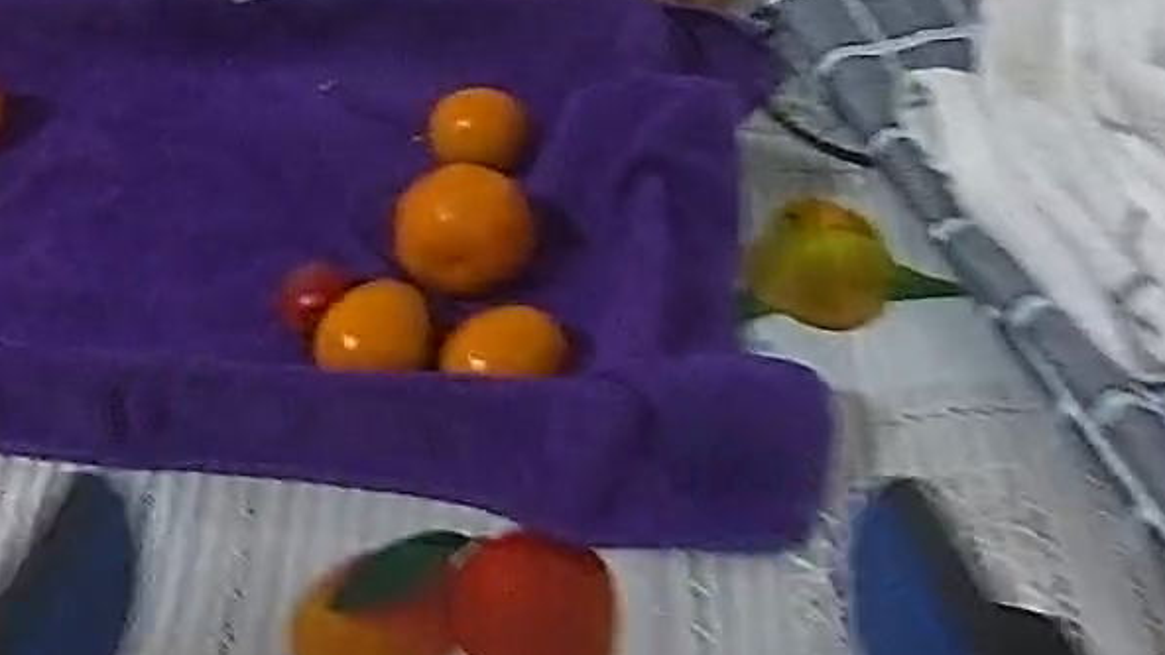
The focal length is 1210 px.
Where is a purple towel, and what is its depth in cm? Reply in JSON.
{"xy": [191, 140], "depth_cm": 45.5}
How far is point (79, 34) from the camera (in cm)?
49.1
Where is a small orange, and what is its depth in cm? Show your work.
Pixel: (465, 229)
Edge pixels: (394, 229), (534, 229)
Span in the image = 534 - 394 = 140 px
Actual span ≈ 4.3 cm
Distance from the camera = focal length · actual span / span in the image = 1210 · 4.3 / 140 = 37.2 cm
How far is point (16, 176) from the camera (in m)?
0.442
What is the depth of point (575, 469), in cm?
31.0
